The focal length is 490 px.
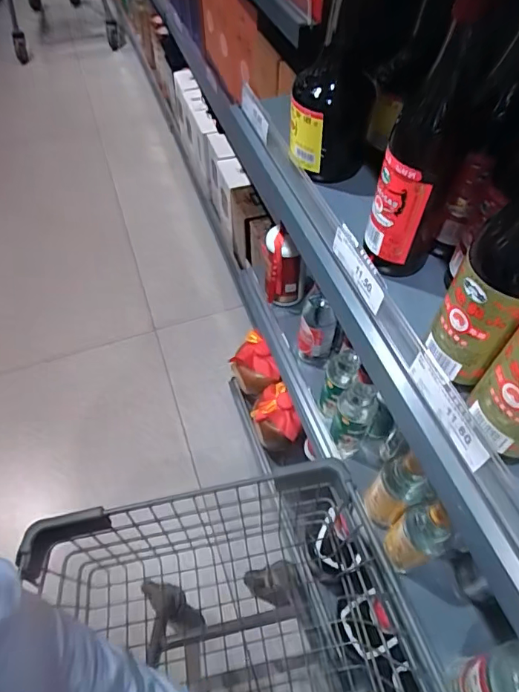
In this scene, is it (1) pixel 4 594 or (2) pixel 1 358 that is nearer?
(1) pixel 4 594

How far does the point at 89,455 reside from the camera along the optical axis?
132.6cm

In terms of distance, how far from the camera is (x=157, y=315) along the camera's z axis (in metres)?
1.564

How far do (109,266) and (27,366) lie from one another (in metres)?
0.438

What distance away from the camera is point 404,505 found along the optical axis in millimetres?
623

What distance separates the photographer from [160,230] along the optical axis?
186.2cm

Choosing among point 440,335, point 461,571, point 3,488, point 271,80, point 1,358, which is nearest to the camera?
point 440,335

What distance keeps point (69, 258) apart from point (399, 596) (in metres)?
1.517

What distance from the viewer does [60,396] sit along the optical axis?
1.426m

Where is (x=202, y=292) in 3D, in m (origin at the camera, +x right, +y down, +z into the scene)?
(-0.188, -0.175, 1.596)

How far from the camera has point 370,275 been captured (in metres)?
0.470

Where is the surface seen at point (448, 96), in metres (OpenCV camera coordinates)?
(0.152, -0.201, 0.379)

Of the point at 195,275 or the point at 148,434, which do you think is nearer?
the point at 148,434

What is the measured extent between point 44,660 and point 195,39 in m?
1.484

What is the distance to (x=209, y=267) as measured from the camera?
164.8 centimetres

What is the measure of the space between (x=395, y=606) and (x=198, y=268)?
1.252 m

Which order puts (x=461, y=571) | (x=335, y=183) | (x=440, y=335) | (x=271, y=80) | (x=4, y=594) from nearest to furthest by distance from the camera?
(x=4, y=594) < (x=440, y=335) < (x=335, y=183) < (x=461, y=571) < (x=271, y=80)

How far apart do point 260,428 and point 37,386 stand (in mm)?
746

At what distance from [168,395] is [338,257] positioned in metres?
0.979

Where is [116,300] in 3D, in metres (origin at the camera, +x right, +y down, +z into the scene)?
(-0.473, -0.152, 1.615)

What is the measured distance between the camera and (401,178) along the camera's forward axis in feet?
1.363

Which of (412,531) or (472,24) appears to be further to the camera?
(412,531)

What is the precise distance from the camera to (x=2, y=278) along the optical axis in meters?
1.745
